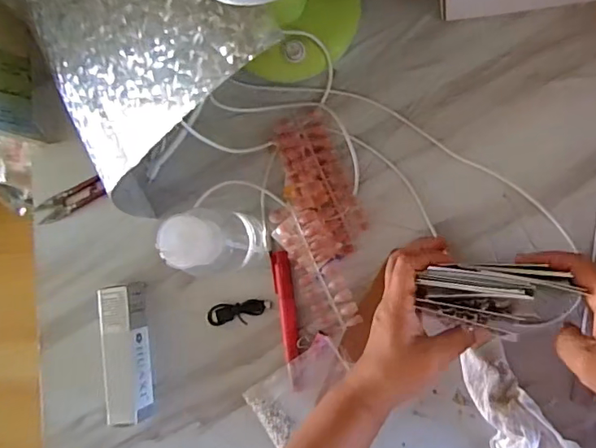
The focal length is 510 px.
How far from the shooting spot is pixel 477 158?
47.2 cm

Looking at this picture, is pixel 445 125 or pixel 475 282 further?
pixel 445 125

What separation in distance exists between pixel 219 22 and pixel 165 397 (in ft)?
1.283

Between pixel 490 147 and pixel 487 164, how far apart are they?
1.7 centimetres

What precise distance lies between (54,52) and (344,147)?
26.6 centimetres

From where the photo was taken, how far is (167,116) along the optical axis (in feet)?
1.275

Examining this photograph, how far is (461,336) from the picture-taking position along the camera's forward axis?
39.0 centimetres

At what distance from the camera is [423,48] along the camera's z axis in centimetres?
49.6

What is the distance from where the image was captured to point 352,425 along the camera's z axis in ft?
1.250

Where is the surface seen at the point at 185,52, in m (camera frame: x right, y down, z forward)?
(-0.076, -0.120, 0.371)

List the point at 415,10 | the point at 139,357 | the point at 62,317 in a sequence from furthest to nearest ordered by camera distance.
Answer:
1. the point at 62,317
2. the point at 139,357
3. the point at 415,10

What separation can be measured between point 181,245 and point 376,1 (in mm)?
304

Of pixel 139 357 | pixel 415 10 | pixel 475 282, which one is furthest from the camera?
pixel 139 357

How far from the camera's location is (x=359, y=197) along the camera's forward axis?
495 mm

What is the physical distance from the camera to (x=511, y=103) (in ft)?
1.520

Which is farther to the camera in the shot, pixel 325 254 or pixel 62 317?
pixel 62 317

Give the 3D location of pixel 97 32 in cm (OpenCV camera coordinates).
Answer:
(-15.4, -14.9, 42.4)

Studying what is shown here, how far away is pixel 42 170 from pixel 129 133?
264 mm

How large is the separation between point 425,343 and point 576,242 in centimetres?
18.4

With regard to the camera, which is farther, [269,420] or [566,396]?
[269,420]

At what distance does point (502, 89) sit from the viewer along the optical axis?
468 millimetres

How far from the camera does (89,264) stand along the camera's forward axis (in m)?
0.613

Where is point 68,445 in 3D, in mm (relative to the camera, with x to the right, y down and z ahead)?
(-246, 244, 594)
